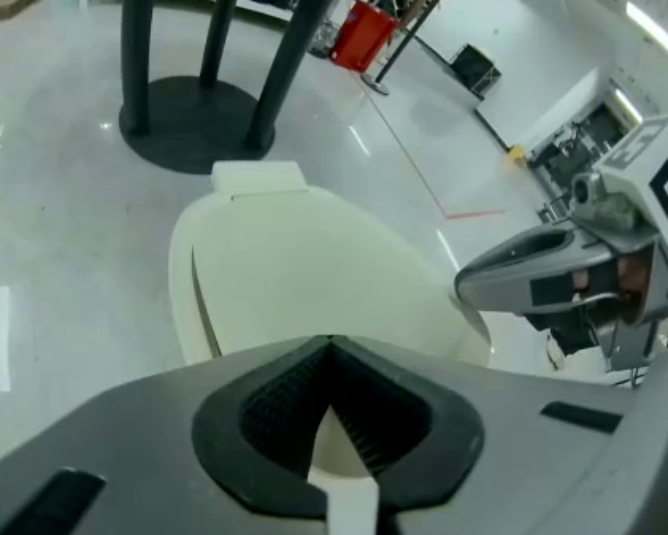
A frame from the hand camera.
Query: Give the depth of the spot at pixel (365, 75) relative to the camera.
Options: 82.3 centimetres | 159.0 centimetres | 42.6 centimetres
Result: 159.0 centimetres
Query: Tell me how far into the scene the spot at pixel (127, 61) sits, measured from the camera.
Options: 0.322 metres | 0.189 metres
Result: 0.322 metres
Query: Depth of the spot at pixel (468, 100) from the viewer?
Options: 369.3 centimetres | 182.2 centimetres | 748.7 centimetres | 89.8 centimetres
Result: 369.3 centimetres
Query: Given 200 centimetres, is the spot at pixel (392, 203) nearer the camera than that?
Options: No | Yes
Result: Yes
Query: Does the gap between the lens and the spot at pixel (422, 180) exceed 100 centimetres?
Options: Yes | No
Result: Yes
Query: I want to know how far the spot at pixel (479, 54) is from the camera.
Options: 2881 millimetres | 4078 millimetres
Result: 2881 millimetres
